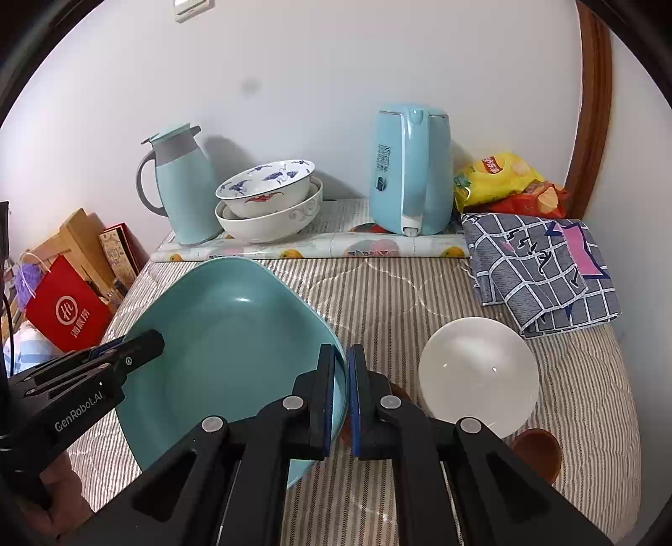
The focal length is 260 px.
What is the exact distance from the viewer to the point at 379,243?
0.371m

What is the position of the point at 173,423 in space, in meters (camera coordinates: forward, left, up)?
(0.130, 0.114, -0.093)

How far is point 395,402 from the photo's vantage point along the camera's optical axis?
0.076 meters

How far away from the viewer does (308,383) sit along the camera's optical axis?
87 mm

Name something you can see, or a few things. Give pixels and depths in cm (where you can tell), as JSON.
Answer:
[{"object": "brown dish", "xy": [540, 454]}, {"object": "kettle", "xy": [410, 172], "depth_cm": 28.1}, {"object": "white bowl", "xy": [479, 374], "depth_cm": 23.1}, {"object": "checked towel", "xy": [542, 269], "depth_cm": 28.6}]

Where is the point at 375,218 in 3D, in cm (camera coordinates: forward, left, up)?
(42.8, -5.9, 11.6)

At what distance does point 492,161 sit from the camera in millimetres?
381

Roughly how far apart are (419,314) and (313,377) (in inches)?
9.78

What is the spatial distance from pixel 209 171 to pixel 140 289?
0.273m

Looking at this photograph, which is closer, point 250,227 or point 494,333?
point 494,333

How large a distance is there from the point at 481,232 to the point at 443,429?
309 millimetres

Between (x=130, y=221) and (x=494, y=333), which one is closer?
(x=494, y=333)

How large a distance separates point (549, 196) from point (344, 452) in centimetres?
46.7

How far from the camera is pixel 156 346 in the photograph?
0.139 metres

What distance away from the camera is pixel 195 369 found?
149 millimetres

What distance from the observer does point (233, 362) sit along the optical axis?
0.150 metres

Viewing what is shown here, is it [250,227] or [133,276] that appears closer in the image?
[250,227]

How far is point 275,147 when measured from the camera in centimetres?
45.8
